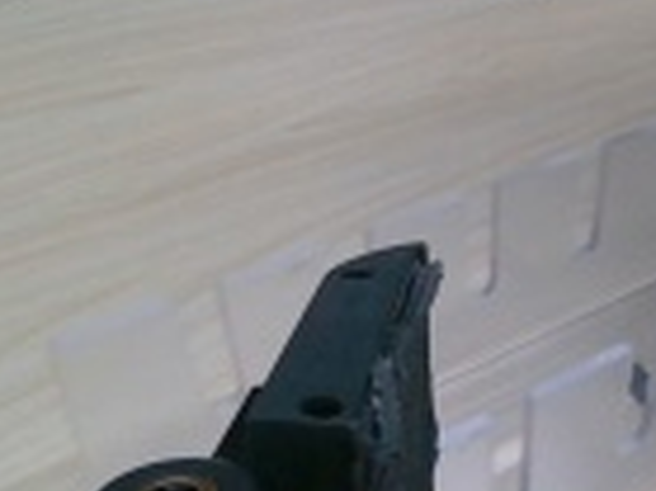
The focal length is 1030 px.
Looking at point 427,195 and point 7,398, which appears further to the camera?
point 427,195

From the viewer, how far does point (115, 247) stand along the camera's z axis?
36.4 centimetres

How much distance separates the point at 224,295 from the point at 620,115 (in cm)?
24.4

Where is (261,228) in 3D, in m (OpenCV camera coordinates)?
(-0.021, -0.006, 0.371)

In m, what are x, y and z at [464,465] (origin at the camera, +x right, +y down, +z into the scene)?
(0.029, 0.046, 0.211)

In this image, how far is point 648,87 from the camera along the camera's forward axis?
44.4 centimetres

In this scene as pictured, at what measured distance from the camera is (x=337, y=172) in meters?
0.396

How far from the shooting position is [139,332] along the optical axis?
235 mm

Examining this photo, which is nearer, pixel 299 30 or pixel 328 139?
pixel 328 139

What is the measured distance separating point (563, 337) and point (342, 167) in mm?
123

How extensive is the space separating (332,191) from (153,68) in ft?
0.378

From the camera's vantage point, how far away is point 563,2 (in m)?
0.512

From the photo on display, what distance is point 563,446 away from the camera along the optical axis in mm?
228

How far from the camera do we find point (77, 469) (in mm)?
290

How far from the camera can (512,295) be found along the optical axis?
0.964ft

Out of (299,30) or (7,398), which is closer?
(7,398)

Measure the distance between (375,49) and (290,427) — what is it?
1.348 ft

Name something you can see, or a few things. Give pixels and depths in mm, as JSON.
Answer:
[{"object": "rack", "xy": [578, 280], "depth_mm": 306}]
